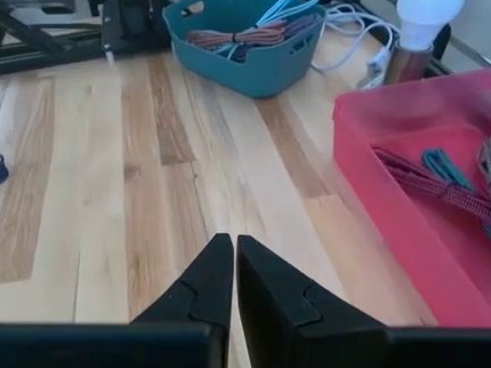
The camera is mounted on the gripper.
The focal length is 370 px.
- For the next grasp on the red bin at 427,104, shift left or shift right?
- Right.
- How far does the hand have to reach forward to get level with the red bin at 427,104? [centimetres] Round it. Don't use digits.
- Thirty-one centimetres.
